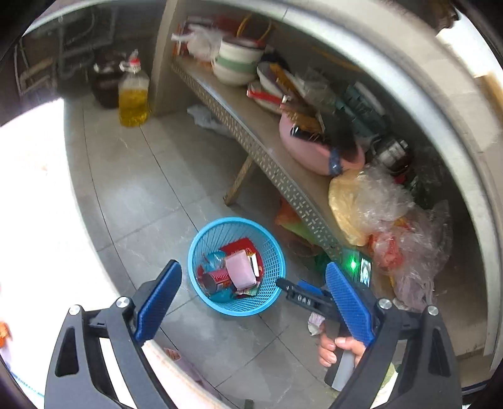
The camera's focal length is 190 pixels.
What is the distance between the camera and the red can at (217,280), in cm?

around 55.9 cm

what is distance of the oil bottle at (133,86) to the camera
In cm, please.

around 63.3 cm

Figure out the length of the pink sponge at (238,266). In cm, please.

around 11.3 cm

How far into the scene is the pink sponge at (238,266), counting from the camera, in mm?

around 552 mm

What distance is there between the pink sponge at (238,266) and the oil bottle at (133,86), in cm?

around 90.9 cm

